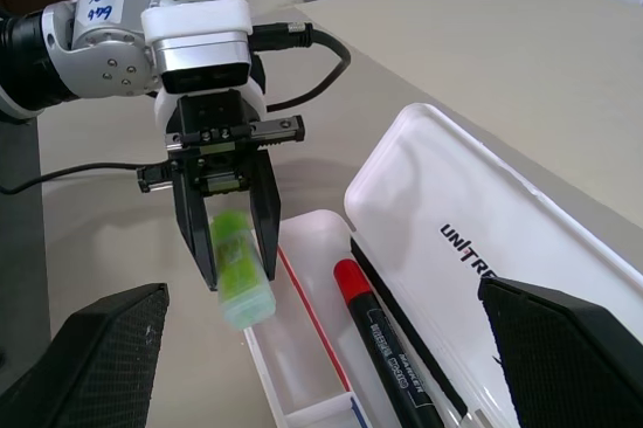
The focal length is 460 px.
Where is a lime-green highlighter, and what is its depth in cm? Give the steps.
Pixel: (246, 296)
Endpoints: (217, 276), (260, 261)
Span in pixels = sqrt((260 - 217)^2 + (276 - 261)^2) = 46 px
Physical span ≈ 2.3 cm
Depth = focal length * physical span / span in pixels = 460 * 2.3 / 46 = 23.0 cm
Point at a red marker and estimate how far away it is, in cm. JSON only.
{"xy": [415, 409], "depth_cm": 22.2}
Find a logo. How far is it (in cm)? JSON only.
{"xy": [470, 257], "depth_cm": 24.4}
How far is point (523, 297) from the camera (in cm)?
8.4
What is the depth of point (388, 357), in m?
0.24
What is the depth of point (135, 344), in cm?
8.1
